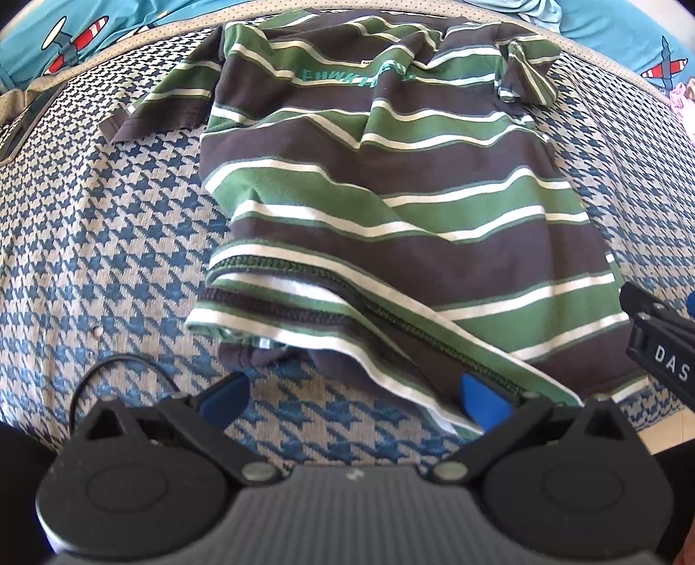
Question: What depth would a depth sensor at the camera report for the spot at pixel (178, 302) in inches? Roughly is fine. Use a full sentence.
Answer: The spot at pixel (178, 302) has a depth from the camera of 7 inches.

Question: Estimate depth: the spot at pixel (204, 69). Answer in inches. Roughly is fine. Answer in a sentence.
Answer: The distance from the camera to the spot at pixel (204, 69) comes out to 8 inches.

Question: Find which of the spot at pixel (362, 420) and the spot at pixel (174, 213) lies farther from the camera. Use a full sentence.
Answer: Between the spot at pixel (174, 213) and the spot at pixel (362, 420), the one that lies farther from the camera is the spot at pixel (174, 213).

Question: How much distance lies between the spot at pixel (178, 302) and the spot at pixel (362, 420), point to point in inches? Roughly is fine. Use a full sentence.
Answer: The straight-line distance between the spot at pixel (178, 302) and the spot at pixel (362, 420) is 5 inches.

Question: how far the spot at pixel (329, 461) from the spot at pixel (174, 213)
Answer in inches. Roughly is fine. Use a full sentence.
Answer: The distance of the spot at pixel (329, 461) from the spot at pixel (174, 213) is about 7 inches.

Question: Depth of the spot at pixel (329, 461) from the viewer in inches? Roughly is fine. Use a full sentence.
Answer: In camera coordinates, the spot at pixel (329, 461) has a depth of 6 inches.

